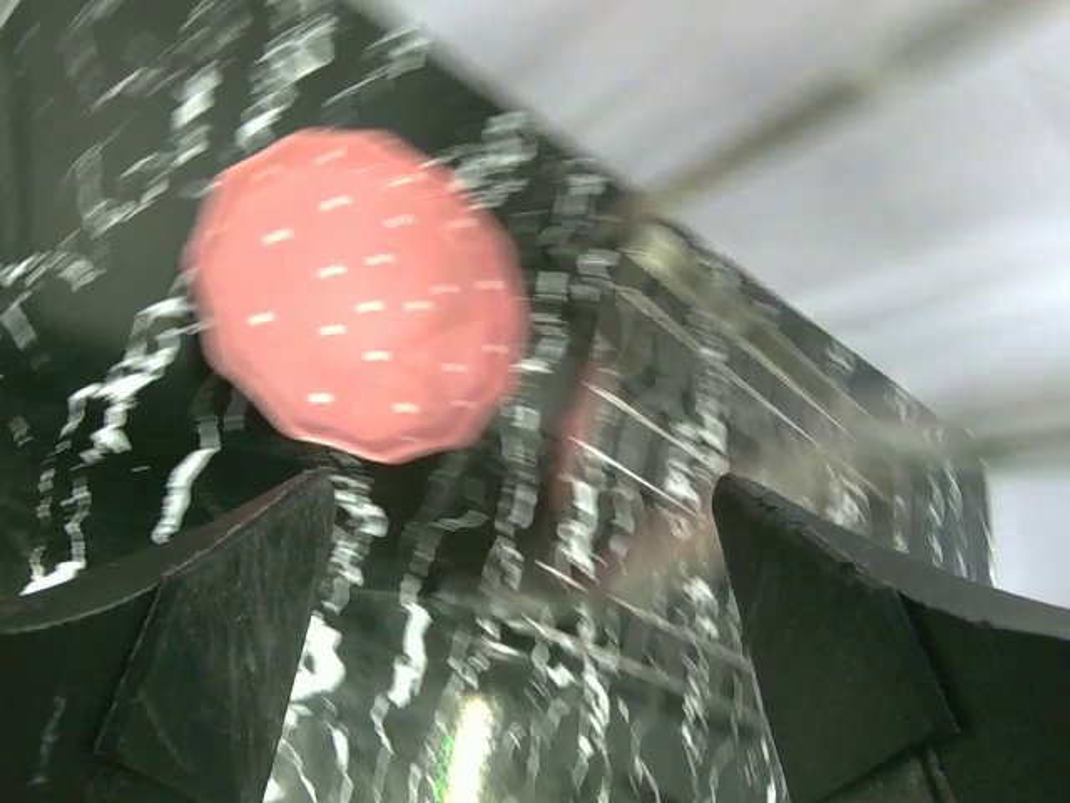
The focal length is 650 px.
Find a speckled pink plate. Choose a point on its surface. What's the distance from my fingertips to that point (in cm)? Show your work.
Where the fingertips would meet: pixel (529, 492), depth ~ 14.9 cm
Speckled pink plate: pixel (361, 301), depth ~ 38.9 cm
Ahead = object depth - fingertip depth = 38.9 - 14.9 = 24.0 cm
Right of the fingertips ~ -10.3 cm
Down from the fingertips ~ -8.2 cm
Distance = sqrt(ahead**2 + right**2 + down**2) = sqrt(24.0**2 + (-10.3)**2 + (-8.2)**2) = 27.4 cm
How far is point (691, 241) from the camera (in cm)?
61.5
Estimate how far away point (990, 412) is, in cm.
83.8
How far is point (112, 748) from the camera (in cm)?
7.0
